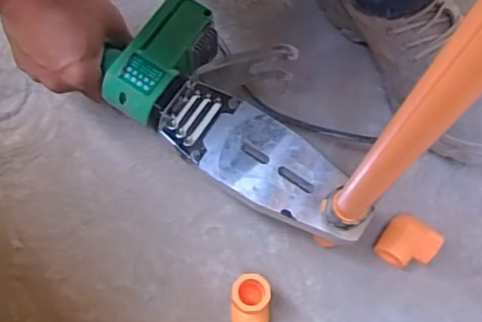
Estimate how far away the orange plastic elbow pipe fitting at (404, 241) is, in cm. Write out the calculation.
Edges: (383, 228), (432, 260)
True span ~ 5.8 cm
Apparent span = sqrt((432 - 383)**2 + (260 - 228)**2) = 59 px
Focal length ~ 510 px
Distance = focal length * true span / apparent span = 510 * 5.8 / 59 = 50.1 cm
